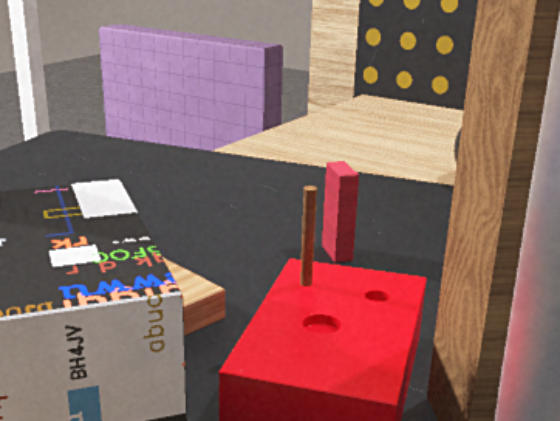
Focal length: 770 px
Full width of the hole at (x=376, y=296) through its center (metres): 0.011
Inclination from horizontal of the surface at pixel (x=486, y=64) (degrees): 90
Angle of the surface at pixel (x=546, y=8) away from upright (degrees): 0
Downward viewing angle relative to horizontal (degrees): 21
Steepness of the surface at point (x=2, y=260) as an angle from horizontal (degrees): 0
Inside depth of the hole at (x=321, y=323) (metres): 0.005
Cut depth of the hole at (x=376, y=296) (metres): 0.005
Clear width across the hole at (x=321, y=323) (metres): 0.017
